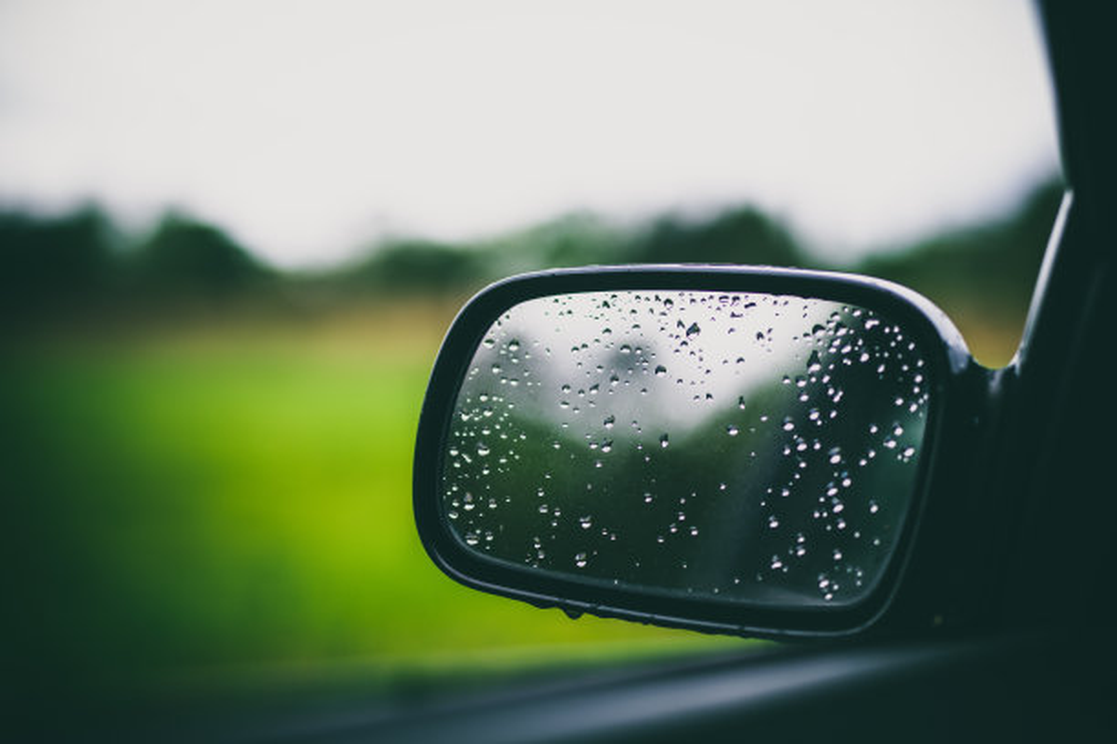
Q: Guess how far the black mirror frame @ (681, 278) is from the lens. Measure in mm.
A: around 520mm
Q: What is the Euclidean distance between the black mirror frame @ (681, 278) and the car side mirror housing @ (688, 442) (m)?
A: around 0.058m
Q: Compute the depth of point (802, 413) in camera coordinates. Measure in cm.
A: around 49.6cm
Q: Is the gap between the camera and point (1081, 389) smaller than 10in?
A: no
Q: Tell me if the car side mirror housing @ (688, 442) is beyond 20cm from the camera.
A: yes
